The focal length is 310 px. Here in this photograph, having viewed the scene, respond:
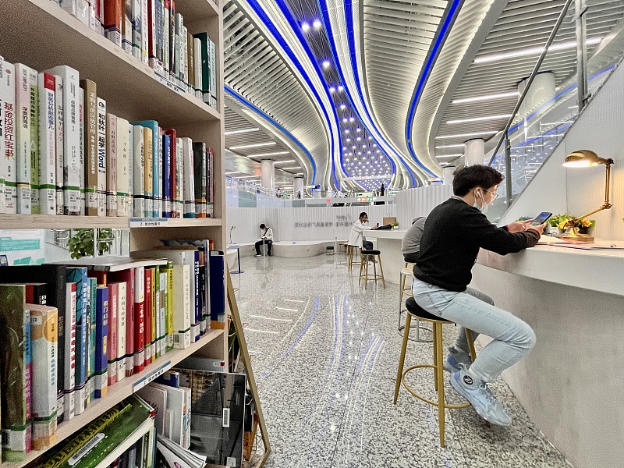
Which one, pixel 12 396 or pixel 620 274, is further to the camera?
pixel 620 274

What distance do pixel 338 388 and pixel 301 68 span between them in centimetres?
796

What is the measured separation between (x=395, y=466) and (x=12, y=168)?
73.7 inches

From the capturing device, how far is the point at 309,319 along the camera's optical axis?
393 centimetres

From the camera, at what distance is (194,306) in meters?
1.16

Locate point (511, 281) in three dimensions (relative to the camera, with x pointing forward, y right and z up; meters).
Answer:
(2.18, 1.40, -0.33)

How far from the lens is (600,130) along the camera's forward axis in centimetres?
196

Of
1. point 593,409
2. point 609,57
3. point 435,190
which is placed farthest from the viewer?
point 435,190

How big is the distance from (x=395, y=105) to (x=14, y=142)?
31.8 feet

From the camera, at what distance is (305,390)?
2227mm

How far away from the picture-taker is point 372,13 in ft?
16.9

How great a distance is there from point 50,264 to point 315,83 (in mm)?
9676

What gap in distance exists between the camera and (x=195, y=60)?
1.19 metres

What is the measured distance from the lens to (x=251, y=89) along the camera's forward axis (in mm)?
8078

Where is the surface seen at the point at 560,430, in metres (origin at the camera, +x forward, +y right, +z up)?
(1.58, 1.27, -1.01)

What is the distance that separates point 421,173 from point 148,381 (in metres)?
21.0

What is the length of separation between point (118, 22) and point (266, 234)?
11293 millimetres

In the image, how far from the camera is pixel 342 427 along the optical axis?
5.98ft

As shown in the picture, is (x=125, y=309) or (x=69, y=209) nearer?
(x=69, y=209)

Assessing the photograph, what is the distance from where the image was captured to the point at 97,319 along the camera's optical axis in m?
0.81

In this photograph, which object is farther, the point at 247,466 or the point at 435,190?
the point at 435,190

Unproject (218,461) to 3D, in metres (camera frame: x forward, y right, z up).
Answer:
(1.13, -0.34, -0.83)

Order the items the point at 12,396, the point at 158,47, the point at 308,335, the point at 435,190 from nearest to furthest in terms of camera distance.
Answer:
the point at 12,396 → the point at 158,47 → the point at 308,335 → the point at 435,190
